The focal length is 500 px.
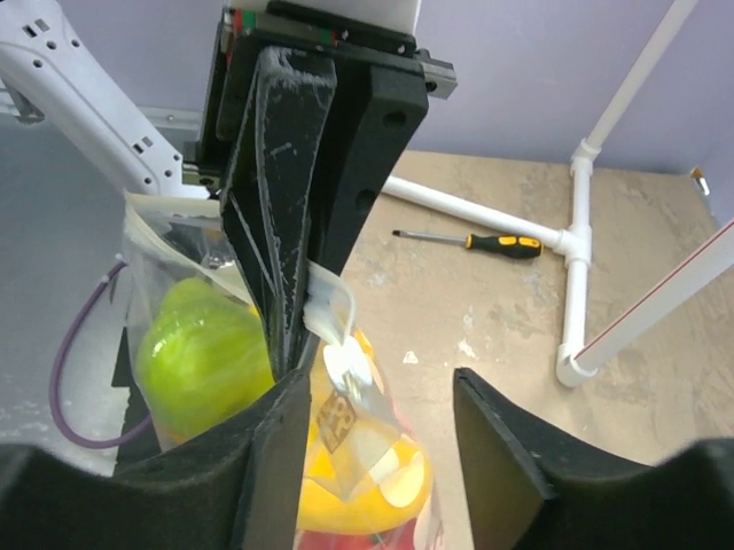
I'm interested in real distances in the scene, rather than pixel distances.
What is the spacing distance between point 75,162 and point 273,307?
0.578m

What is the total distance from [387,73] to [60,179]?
1.996 ft

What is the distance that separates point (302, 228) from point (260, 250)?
0.088ft

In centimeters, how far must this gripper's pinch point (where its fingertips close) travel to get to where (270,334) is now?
7.2

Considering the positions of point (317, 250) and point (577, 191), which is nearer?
point (317, 250)

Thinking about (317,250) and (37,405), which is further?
(37,405)

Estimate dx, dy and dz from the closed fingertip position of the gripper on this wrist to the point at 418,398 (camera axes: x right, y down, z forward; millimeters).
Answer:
(52, 108, 398)

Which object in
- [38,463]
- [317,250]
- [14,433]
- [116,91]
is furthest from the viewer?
[14,433]

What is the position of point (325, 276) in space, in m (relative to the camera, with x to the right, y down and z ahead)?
(-0.015, 0.001, 0.185)

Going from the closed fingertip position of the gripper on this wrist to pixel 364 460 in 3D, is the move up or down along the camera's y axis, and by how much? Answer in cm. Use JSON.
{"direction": "down", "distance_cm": 3.3}

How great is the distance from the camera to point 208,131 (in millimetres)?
196

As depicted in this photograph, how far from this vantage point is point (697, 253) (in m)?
0.374

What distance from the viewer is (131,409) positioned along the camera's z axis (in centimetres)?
49.0

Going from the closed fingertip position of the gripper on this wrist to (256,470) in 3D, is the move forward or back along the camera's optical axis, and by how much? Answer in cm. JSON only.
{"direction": "back", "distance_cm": 8.1}

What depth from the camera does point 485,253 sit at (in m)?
0.668

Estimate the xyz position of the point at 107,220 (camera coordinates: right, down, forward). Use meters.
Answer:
(-0.308, -0.065, 0.603)

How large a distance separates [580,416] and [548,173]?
39.0cm

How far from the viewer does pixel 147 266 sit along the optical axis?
0.276 meters

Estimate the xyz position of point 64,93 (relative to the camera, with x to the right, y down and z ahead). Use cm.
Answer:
(-23.2, -14.0, 39.2)

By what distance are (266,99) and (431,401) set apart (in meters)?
0.454

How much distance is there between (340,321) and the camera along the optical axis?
171 mm

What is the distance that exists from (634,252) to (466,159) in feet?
0.936

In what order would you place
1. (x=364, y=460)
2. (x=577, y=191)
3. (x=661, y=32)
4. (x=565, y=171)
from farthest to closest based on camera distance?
(x=565, y=171), (x=577, y=191), (x=661, y=32), (x=364, y=460)

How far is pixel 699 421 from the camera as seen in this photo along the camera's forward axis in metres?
0.579

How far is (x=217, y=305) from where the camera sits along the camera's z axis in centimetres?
24.8

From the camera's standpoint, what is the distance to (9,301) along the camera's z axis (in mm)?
533

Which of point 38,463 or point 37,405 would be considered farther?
point 37,405
